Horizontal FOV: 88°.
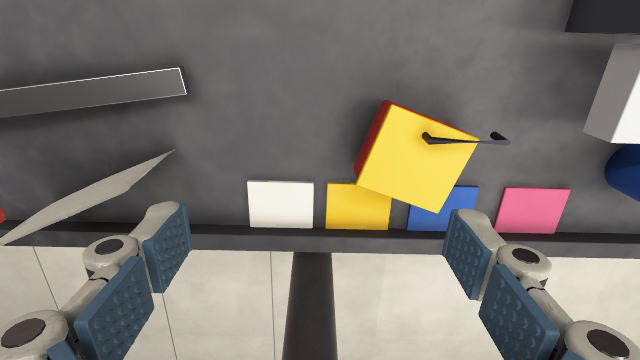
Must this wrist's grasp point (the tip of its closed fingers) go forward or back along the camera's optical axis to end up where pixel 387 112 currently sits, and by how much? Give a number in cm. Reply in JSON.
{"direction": "forward", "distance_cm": 26.0}

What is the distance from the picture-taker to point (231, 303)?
1688 mm

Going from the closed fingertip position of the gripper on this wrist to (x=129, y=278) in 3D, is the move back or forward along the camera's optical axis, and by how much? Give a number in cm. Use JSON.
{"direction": "back", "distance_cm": 4.3}

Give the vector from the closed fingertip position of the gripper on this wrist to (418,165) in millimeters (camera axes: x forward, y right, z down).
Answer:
(280, 125, -38)

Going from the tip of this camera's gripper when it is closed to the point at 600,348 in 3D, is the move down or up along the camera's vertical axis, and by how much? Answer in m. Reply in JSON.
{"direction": "down", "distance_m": 0.018}

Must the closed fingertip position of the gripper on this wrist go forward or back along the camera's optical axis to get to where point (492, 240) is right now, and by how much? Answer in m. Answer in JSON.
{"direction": "back", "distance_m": 0.026}

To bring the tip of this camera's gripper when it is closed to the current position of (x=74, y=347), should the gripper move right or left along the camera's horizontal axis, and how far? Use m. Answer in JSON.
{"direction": "left", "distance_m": 0.060}

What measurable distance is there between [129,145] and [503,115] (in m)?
0.532

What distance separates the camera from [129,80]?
16.48 inches

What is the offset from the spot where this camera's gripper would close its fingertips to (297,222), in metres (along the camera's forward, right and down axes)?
(0.384, -0.035, 0.047)

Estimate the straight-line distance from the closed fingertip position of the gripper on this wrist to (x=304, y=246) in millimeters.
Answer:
386

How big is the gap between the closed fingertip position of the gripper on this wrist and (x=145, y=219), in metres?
0.066

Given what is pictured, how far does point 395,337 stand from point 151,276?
1.929 m

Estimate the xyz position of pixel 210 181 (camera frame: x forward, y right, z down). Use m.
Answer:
(0.501, -0.166, 0.002)

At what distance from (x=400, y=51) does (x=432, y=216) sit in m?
0.252

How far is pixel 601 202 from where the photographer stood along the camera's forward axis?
519 millimetres

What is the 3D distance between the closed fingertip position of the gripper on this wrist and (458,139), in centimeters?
30.5

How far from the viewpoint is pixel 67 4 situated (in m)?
0.402

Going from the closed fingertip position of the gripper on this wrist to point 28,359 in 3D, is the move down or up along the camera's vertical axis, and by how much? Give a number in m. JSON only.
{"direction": "down", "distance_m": 0.018}

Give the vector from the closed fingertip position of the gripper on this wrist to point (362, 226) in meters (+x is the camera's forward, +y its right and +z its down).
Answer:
(0.387, 0.068, 0.054)
